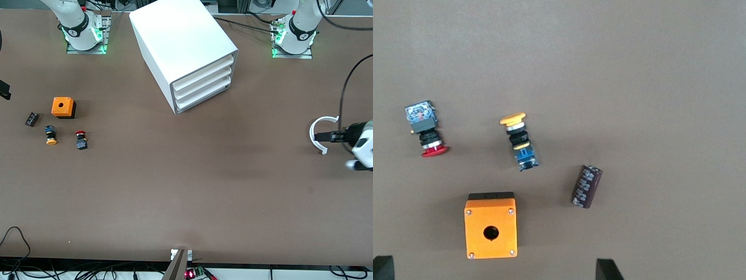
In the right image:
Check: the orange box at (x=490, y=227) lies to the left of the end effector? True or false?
True.

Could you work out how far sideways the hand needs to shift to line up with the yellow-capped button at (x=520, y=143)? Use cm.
1.4 cm right, more or less.

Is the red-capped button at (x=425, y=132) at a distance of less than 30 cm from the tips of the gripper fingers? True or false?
False.

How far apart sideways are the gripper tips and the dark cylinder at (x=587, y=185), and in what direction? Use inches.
4.5 in right or so.

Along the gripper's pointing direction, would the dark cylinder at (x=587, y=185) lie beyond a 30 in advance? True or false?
False.

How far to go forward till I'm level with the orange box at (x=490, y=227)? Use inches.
13.1 in.

